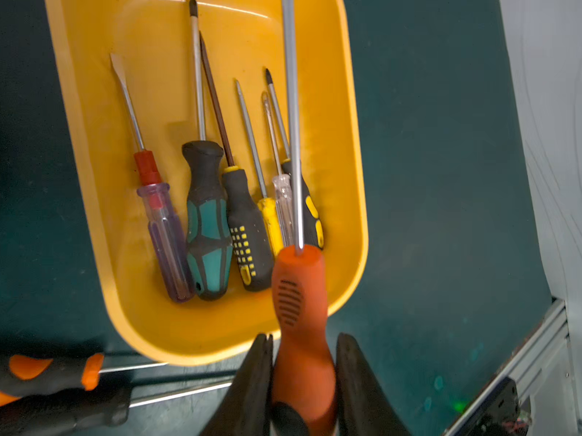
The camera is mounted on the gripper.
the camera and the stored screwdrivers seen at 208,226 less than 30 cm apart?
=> yes
